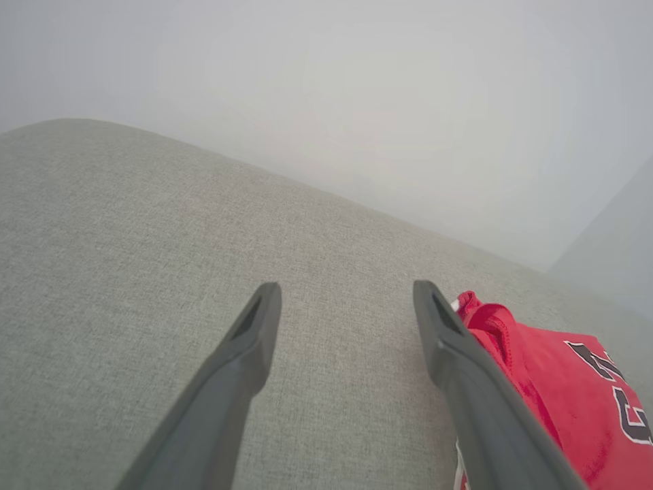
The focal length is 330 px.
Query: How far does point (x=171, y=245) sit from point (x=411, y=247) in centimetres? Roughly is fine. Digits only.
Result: 27
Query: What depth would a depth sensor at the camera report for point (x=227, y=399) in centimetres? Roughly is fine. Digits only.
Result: 7
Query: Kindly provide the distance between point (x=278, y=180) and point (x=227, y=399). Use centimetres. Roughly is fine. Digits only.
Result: 42
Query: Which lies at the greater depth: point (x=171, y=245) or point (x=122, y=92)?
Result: point (x=122, y=92)
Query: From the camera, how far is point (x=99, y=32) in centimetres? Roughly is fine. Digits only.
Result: 56
